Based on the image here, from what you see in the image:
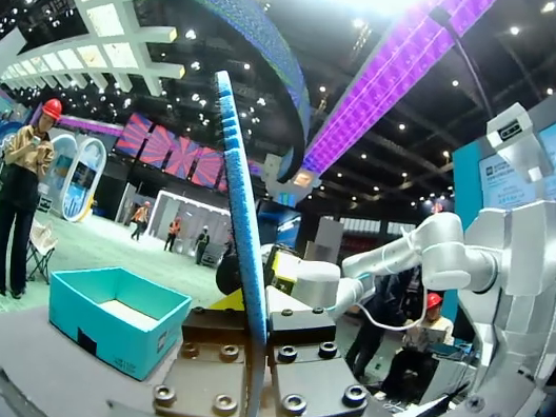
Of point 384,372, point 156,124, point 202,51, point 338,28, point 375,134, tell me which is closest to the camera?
point 384,372

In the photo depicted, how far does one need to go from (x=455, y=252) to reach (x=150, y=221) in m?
7.239

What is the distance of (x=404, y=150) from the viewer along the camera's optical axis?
5.105 meters

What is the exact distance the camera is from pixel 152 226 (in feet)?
20.048

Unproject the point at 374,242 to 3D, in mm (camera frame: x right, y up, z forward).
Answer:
(3013, -1067, 6464)

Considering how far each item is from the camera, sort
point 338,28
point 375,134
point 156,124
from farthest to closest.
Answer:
1. point 156,124
2. point 375,134
3. point 338,28

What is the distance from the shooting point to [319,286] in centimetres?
42.6

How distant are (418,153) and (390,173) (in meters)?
1.176

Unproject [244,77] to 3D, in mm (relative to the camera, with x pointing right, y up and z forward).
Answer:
(-749, 3050, 4511)

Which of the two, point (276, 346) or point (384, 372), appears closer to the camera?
point (276, 346)

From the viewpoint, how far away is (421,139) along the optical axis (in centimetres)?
461.8

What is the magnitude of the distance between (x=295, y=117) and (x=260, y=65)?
5.177 feet

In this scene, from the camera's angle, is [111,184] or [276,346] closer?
[276,346]

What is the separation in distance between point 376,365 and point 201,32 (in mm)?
6486

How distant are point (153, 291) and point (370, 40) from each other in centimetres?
475.9

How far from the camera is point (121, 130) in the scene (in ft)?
19.335

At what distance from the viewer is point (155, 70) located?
13.594ft

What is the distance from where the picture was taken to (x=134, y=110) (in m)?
5.996

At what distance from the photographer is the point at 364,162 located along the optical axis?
599.3cm

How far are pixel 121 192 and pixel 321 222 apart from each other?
21.250ft

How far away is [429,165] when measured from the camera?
17.219ft

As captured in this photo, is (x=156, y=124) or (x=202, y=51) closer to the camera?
(x=202, y=51)

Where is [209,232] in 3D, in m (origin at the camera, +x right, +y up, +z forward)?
(-2.012, -0.695, 6.287)
